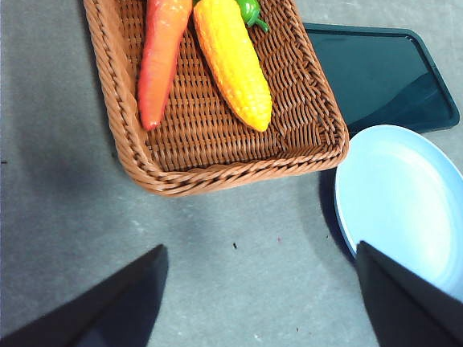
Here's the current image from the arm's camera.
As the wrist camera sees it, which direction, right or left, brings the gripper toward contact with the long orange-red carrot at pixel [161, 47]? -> left
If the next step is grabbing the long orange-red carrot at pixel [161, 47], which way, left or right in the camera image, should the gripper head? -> left
